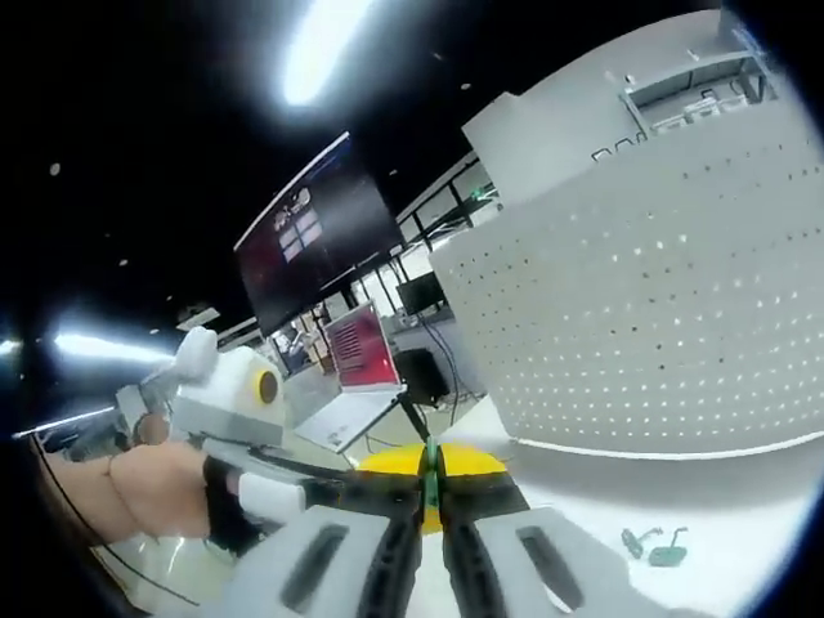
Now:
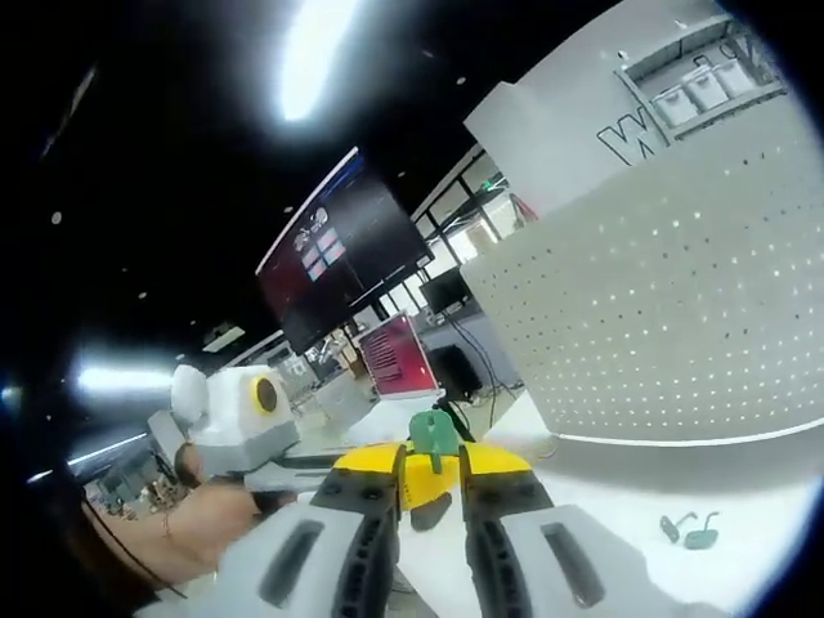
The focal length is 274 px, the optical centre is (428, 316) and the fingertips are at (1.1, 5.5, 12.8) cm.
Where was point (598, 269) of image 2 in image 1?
[571, 262]
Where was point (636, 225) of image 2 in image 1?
[614, 218]
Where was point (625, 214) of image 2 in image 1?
[603, 205]
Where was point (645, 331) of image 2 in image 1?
[615, 332]
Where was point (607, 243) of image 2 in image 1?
[581, 235]
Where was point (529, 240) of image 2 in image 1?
[501, 227]
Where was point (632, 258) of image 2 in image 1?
[607, 252]
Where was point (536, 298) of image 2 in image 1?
[502, 289]
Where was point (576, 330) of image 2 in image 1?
[541, 327]
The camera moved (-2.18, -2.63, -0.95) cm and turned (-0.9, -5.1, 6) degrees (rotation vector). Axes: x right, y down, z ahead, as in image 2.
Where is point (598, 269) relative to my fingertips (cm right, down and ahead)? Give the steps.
Same point in image 1: (571, 262)
Lens distortion: significant, but it mostly cancels in the depth
With the camera's turn undone = (571, 262) rotated by (0.9, 5.1, -6) degrees = (597, 238)
Parallax in y = 238 - 269 = -31 px
Pixels from centre = 238 - 316 = -78 px
Depth = (focal length * move down - pixels from centre * move ahead) / parallax = (274 * (-2.63) - (-78) * (-0.95)) / (-31) = (-720.62 - 74.1) / (-31) = -794.72 / (-31) = 25.6 cm
Right of the camera ≈ 18.6 cm
Down from the camera ≈ -5.1 cm
From the fingertips = (right, down, depth) - fingertips = (18.6, -5.1, 25.6) - (1.1, 5.5, 12.8) = (17.5, -10.6, 12.8) cm
Between the fingers? no
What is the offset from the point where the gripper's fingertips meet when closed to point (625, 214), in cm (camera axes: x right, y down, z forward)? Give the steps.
Same point in image 1: (603, 205)
Lens distortion: significant, but it mostly cancels in the depth
With the camera's turn undone = (603, 205) rotated by (0.9, 5.1, -6) degrees = (627, 172)
Parallax in y = 172 - 214 = -42 px
Pixels from centre = 172 - 316 = -144 px
Depth = (focal length * move down - pixels from centre * move ahead) / parallax = (274 * (-2.63) - (-144) * (-0.95)) / (-42) = (-720.62 - 136.8) / (-42) = -857.42 / (-42) = 20.4 cm
Right of the camera ≈ 19.4 cm
Down from the camera ≈ -10.1 cm
From the fingertips = (right, down, depth) - fingertips = (19.4, -10.1, 20.4) - (1.1, 5.5, 12.8) = (18.3, -15.6, 7.6) cm
Between the fingers? no
